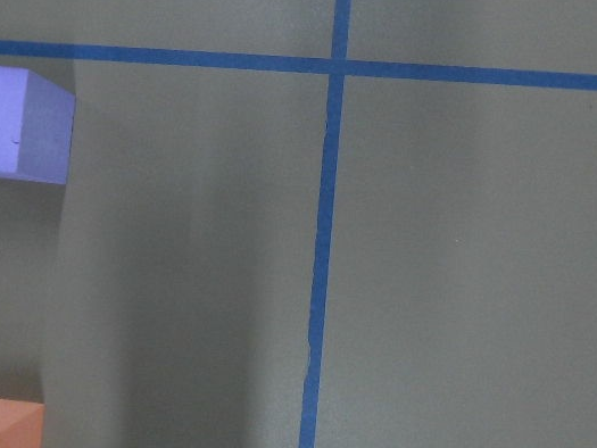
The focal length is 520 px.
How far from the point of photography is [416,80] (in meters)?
0.347

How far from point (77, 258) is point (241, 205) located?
0.116 meters

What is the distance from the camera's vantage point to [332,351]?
0.344 m

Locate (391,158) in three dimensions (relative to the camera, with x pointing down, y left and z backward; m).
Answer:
(-0.043, -0.061, -0.346)

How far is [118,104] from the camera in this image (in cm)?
35.1

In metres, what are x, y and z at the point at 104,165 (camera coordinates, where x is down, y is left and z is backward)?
(-0.040, 0.131, -0.350)

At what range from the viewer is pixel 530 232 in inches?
13.50

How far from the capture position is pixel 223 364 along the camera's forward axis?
1.133 ft

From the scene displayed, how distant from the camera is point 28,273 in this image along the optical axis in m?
0.350

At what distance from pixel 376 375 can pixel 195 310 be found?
127 millimetres

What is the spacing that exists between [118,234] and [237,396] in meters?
0.133

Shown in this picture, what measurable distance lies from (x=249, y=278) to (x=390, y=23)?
7.56 inches

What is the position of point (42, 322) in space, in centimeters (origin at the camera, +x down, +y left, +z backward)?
(6.6, 17.3, -34.9)

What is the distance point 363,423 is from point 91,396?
18.1 centimetres

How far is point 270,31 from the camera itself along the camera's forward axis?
1.148ft

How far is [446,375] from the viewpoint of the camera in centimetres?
34.2

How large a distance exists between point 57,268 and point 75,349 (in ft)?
0.183

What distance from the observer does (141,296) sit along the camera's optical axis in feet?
1.140
